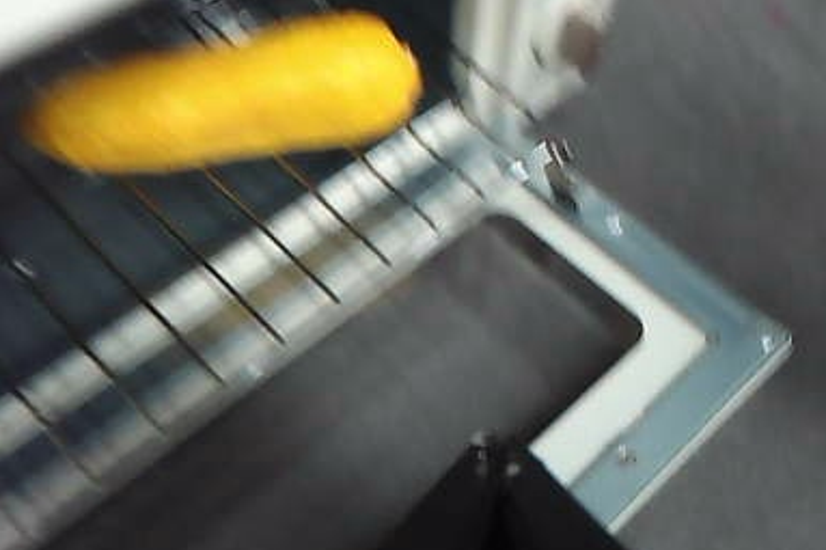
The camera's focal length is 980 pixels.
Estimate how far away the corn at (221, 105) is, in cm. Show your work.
Real size ≈ 3.7 cm
Edge pixels: (212, 50), (230, 159)
Apparent size = √((230 − 212)² + (159 − 50)²) = 110 px
Depth = focal length × real size ÷ apparent size = 980 × 3.7 ÷ 110 = 33.0 cm
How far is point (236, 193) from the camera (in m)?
0.380
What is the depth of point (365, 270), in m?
0.416
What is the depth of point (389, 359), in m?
0.407
